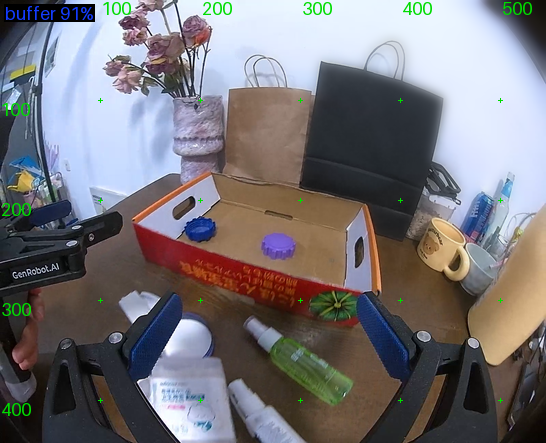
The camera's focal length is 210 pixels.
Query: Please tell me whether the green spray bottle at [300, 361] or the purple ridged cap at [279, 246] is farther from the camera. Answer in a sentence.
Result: Between the green spray bottle at [300, 361] and the purple ridged cap at [279, 246], the one lying at greater depth is the purple ridged cap.
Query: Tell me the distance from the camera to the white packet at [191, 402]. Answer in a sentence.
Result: The distance from the camera to the white packet at [191, 402] is 0.110 meters.
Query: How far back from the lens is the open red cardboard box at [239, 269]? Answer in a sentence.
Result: The z-distance from the camera to the open red cardboard box at [239, 269] is 0.221 meters.
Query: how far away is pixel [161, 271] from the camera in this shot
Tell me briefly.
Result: The image puts pixel [161, 271] at a depth of 0.274 meters.
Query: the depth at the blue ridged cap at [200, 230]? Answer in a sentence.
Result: Looking through the camera, the blue ridged cap at [200, 230] is about 0.333 meters away.
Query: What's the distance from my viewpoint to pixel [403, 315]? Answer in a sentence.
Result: As far as I can tell, pixel [403, 315] is 0.239 meters from the camera.
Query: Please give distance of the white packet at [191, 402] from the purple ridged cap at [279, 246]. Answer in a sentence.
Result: Measured in 3D, the distance from the white packet at [191, 402] to the purple ridged cap at [279, 246] is 0.247 meters.
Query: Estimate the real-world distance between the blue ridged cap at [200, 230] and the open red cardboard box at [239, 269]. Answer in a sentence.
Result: A string stretched from the blue ridged cap at [200, 230] to the open red cardboard box at [239, 269] would measure 0.145 meters.
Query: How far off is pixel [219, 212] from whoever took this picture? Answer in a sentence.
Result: From the viewpoint of this photo, pixel [219, 212] is 0.419 meters away.
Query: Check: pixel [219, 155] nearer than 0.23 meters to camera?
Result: No
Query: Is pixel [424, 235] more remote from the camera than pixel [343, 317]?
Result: Yes
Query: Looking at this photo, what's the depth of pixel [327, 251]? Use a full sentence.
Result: The distance between the camera and pixel [327, 251] comes out to 0.350 meters.
